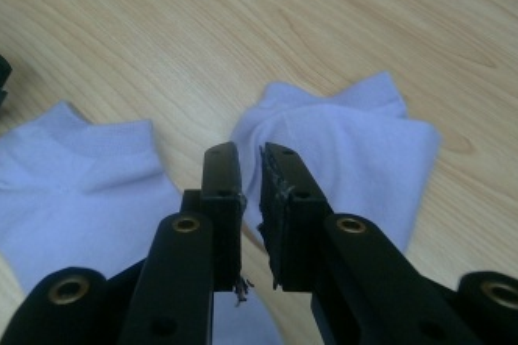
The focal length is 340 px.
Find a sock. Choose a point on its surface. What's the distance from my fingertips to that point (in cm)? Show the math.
Where the fingertips would meet: at (241, 177), depth ≈ 11.2 cm
Sock: at (367, 150), depth ≈ 16.9 cm
Forward = object depth − fingertip depth = 16.9 − 11.2 = 5.7 cm
Right of the fingertips ≈ 6.7 cm
Down from the fingertips ≈ -1.0 cm
Total distance = √(forward² + right² + down²) = √(5.7² + 6.7² + (-1.0)²) = 8.9 cm
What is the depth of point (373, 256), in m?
0.06
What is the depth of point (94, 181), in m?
0.16
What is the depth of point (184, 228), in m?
0.07
